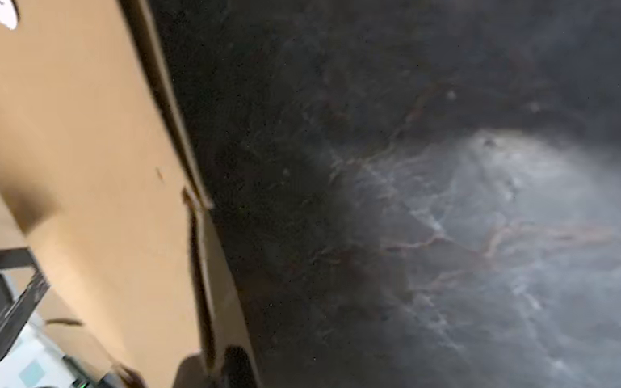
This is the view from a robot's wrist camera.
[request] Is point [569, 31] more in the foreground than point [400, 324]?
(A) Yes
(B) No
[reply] A
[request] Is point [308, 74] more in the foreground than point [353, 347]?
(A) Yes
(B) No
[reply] A
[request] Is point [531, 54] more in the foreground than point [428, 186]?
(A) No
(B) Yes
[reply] B
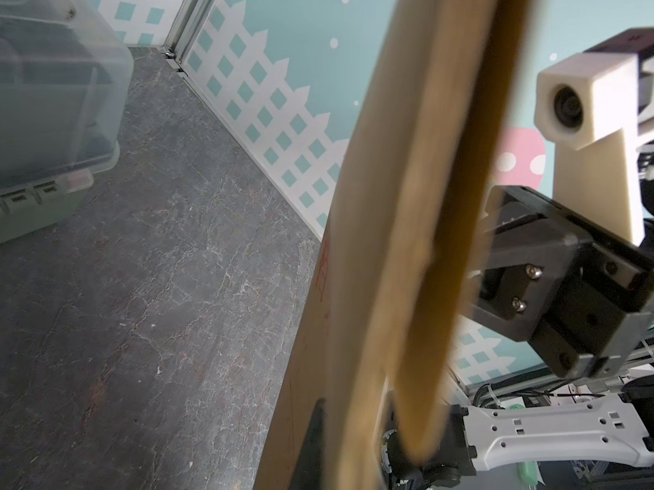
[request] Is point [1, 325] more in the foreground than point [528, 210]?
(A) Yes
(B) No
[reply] B
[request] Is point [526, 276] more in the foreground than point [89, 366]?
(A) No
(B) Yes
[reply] B
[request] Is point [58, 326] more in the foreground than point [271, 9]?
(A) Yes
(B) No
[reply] A
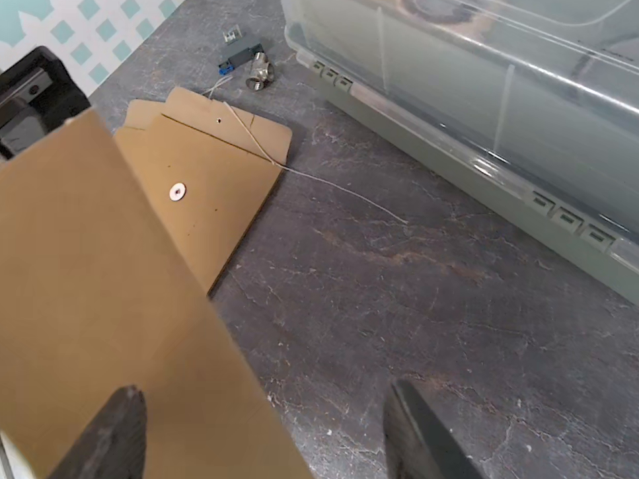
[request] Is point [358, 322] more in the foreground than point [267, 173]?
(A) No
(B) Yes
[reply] B
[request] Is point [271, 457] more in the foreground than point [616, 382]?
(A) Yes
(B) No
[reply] A
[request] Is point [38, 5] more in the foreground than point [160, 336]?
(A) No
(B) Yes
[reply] A
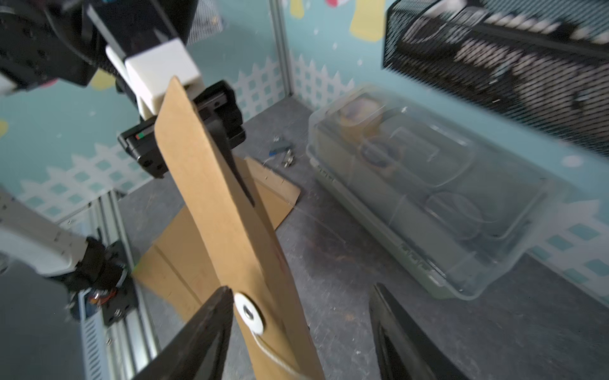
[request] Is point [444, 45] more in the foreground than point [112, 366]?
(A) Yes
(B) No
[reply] A
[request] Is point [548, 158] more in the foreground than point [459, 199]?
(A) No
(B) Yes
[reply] A
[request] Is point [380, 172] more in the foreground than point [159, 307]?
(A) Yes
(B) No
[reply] A
